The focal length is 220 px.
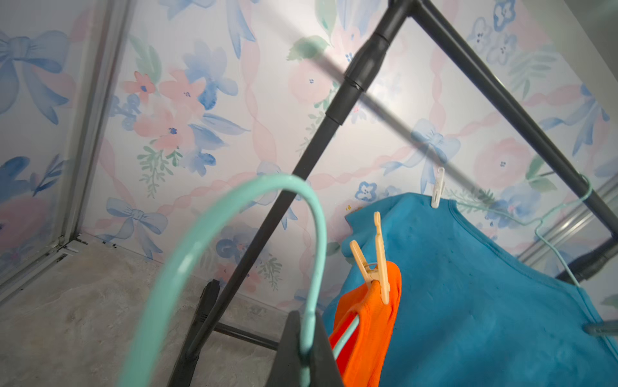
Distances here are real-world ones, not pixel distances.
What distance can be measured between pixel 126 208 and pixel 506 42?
960 mm

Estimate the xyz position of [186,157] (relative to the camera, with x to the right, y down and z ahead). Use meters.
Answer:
(-0.278, -0.086, 0.506)

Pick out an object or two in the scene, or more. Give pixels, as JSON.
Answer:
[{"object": "mint hanger", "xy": [304, 191]}]

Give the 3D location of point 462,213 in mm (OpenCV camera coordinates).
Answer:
(468, 44, 638)

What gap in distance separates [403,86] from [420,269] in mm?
378

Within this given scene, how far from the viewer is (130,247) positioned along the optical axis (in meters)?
0.583

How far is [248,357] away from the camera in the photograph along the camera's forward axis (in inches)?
21.36

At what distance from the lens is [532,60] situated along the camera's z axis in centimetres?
49.6

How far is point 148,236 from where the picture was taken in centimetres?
58.2

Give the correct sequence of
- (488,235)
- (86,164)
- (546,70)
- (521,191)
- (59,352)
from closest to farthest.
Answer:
(59,352) < (86,164) < (546,70) < (521,191) < (488,235)

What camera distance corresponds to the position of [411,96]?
50.1 cm

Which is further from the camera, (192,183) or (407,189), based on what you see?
(407,189)

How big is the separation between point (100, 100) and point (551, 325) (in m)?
0.843

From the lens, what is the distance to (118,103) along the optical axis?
446 millimetres

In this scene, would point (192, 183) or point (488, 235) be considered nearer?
point (192, 183)

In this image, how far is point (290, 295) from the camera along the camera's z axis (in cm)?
72.2

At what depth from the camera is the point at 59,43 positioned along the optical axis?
1.089 feet

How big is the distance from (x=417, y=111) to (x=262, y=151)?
382 millimetres
